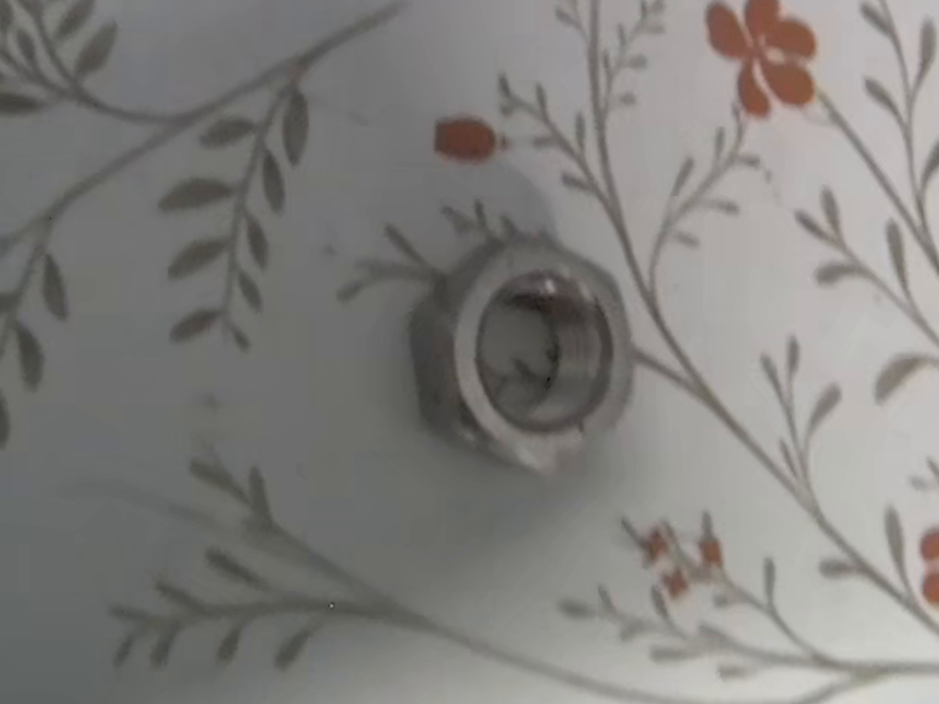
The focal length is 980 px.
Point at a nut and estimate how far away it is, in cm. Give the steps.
Position in the image: (521, 330)
Edges: (439, 430), (610, 278)
Size in the image = √((610 − 439)² + (430 − 278)²) = 229 px
Actual size ≈ 2.7 cm
Depth = focal length × actual size ÷ size in the image = 980 × 2.7 ÷ 229 = 11.6 cm
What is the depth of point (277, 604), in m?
0.112
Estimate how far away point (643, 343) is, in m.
0.131
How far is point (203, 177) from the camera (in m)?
0.114
